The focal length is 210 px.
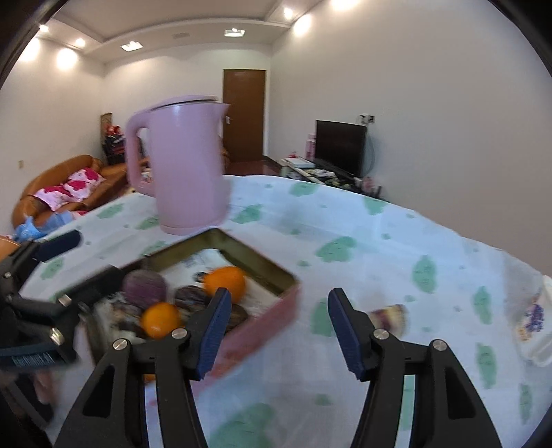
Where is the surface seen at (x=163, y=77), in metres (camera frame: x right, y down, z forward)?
(-2.224, -3.105, 2.740)

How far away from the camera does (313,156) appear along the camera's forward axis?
2.252m

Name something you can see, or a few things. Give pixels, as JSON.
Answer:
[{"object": "white patterned cup", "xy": [532, 324]}]

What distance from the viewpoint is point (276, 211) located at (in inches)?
15.01

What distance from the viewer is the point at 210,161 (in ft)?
1.034

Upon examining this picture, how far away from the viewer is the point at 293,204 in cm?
37.4

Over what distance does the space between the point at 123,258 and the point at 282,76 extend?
3.818 m

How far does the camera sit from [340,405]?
0.413 feet

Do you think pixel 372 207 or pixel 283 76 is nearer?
pixel 372 207

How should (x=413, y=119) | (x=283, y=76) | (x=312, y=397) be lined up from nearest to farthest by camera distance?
1. (x=312, y=397)
2. (x=413, y=119)
3. (x=283, y=76)

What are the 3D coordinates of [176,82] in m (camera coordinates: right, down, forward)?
(-1.977, -3.003, 2.905)

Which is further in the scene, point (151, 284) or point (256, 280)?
point (256, 280)

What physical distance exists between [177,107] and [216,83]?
4.228 metres

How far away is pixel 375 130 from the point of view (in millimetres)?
1446

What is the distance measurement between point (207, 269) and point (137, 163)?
0.257m

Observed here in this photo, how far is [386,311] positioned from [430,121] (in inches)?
55.90

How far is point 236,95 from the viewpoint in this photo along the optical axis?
3.452 meters

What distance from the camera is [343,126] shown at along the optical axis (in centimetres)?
161.4
